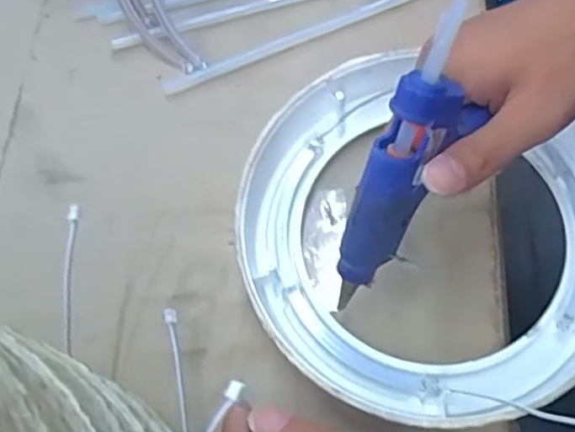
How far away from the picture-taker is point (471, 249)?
0.37 m

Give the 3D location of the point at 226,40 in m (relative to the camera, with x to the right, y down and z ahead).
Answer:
(-0.039, -0.117, 0.440)

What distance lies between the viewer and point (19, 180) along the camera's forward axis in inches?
16.26

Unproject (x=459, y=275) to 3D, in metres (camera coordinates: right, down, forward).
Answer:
(0.099, 0.035, 0.364)

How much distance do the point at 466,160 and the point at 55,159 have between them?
0.26 m

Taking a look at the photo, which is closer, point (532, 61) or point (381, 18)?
point (532, 61)

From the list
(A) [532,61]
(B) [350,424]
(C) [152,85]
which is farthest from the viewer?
(C) [152,85]

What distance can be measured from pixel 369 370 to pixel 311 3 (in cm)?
25.2

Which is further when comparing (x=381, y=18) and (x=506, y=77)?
(x=381, y=18)

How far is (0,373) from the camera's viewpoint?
16.7 cm

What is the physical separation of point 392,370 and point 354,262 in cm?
7.2

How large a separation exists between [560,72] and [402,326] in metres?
0.16

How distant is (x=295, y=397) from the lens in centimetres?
33.9

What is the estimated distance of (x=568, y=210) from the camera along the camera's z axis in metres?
0.36

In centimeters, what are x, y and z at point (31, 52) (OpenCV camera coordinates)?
(-16.5, -10.7, 45.2)

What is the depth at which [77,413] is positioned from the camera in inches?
7.63

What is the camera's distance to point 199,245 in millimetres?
384

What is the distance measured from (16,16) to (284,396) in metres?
0.31

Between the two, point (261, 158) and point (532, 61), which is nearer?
point (532, 61)

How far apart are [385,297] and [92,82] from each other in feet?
0.77

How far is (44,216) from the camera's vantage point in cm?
40.5

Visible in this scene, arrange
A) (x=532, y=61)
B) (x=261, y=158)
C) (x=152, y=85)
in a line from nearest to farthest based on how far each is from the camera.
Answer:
(x=532, y=61) < (x=261, y=158) < (x=152, y=85)

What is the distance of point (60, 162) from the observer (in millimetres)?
414
